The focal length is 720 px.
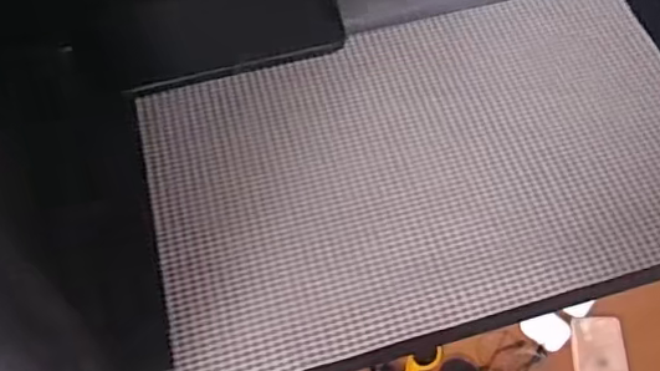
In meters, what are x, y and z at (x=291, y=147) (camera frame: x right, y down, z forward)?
(-0.021, -0.023, 0.474)

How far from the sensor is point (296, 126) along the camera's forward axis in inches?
18.94

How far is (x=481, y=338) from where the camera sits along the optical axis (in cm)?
85.3

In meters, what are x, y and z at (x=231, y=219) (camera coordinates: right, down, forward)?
(-0.055, 0.022, 0.439)

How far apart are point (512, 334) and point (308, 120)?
50.3cm

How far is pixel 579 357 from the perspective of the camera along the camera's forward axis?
84.3 cm

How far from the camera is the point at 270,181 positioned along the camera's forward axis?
459 mm

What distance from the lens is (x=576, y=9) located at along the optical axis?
1.676ft

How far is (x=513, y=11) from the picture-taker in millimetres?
520

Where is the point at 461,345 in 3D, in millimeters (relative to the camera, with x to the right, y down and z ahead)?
(163, 195, 846)

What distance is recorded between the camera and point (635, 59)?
47.8 cm

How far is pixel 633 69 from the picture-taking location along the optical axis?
475 mm

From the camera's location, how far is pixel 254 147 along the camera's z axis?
465 mm
